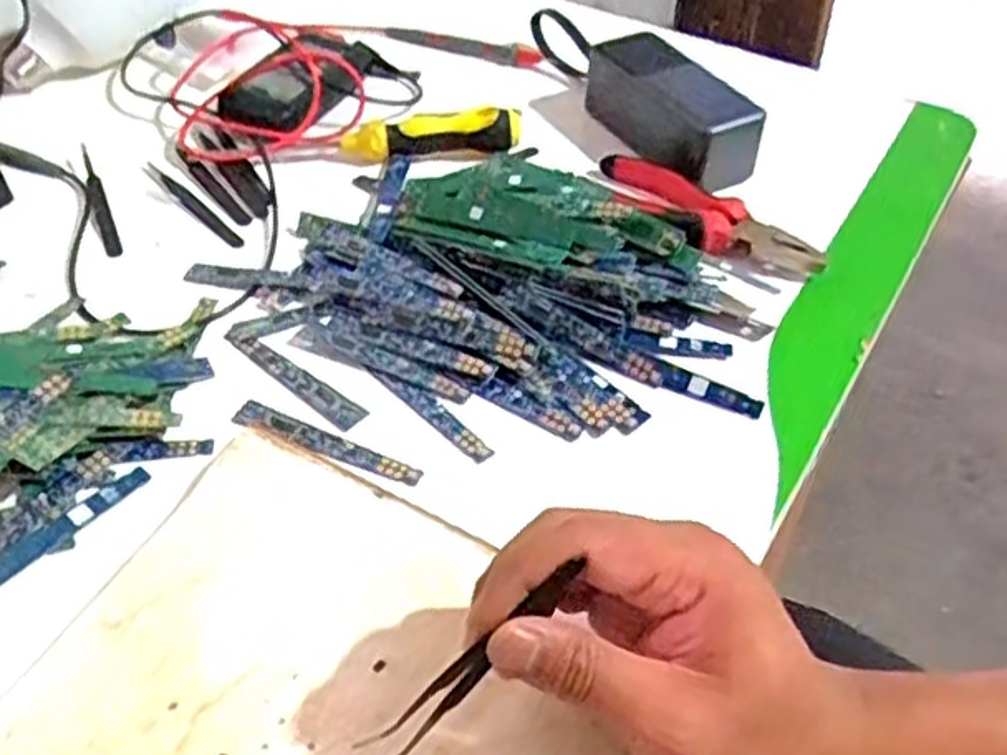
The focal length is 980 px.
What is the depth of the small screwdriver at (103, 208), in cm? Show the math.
Edges: (81, 145), (116, 257)
True size parallel to the image plane ≈ 7.3 cm
Apparent size = √((116 - 81)² + (257 - 145)²) = 117 px
Distance from the camera = focal length · true size / apparent size = 980 · 7.3 / 117 = 61.1 cm
